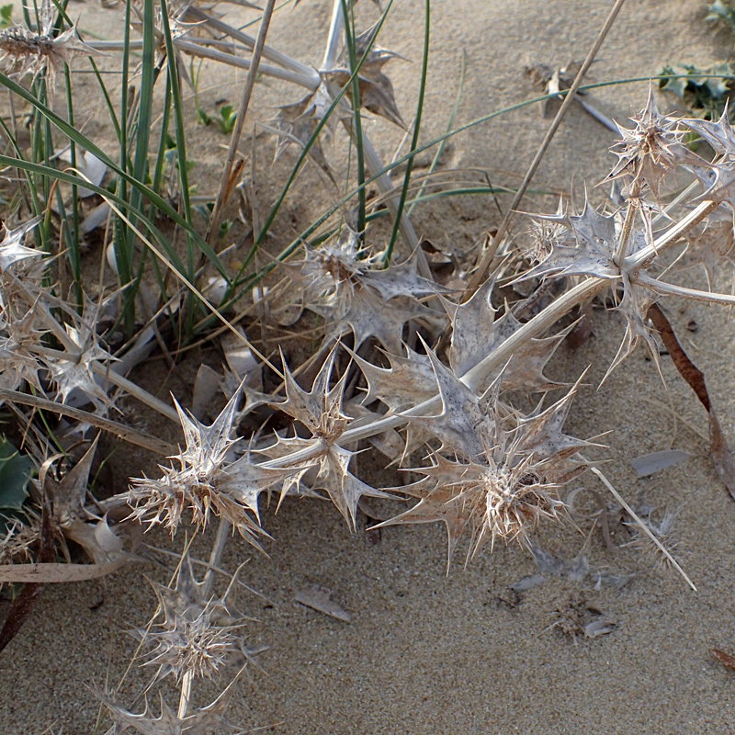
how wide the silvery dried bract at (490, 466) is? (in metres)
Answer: Close to 0.089 m.
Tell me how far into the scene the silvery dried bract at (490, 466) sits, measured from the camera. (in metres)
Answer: Somewhere near 0.378 m.
